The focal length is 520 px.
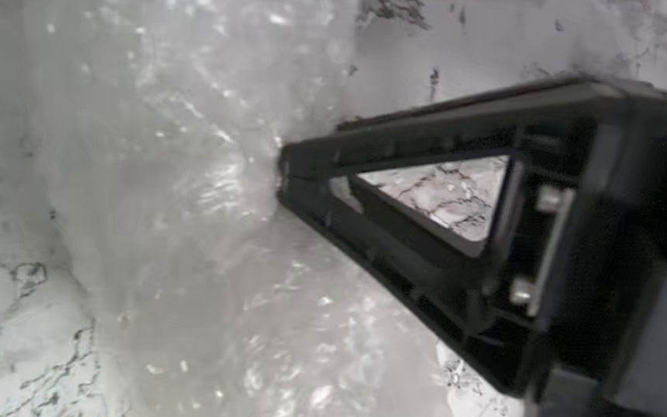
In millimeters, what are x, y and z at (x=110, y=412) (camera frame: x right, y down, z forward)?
(-71, 61, 158)

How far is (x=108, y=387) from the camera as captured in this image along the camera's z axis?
0.16 meters

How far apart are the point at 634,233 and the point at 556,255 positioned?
0.044ft

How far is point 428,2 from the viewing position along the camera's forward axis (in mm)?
247

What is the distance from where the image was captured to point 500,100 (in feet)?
0.36

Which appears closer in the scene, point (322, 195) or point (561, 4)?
point (322, 195)

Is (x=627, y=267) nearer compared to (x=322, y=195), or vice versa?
(x=627, y=267)

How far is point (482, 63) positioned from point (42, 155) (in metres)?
0.21

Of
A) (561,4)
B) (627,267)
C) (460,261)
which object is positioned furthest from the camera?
(561,4)

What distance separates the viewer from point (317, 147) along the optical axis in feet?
0.42

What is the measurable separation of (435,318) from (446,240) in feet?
0.06

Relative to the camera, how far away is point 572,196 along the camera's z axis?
0.327 ft

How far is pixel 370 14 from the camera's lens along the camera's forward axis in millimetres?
225

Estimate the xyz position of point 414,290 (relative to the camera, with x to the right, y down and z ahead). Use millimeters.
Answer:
(18, 18, 120)

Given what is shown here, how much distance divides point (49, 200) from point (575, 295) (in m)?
0.14

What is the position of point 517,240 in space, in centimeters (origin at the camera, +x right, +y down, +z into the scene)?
(3.7, 0.6, 10.7)

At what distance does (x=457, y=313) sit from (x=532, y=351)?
0.65 inches

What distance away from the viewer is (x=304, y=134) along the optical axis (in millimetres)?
135

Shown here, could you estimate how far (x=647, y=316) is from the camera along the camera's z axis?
0.09 m

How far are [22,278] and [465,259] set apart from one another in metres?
0.12

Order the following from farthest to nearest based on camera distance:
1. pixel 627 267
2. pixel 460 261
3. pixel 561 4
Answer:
pixel 561 4
pixel 460 261
pixel 627 267

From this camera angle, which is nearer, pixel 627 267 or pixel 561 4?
pixel 627 267

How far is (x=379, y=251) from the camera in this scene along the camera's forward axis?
12.4 cm
